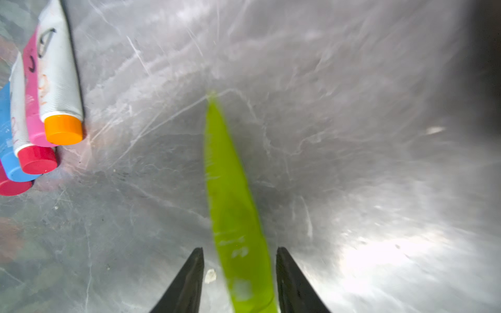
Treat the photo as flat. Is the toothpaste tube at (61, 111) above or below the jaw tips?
above
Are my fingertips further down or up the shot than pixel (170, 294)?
up
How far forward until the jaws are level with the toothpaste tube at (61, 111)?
roughly 0.11 m
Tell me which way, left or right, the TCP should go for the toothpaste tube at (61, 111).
left
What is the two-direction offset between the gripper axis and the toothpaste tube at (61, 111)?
0.18 m left, 0.05 m up
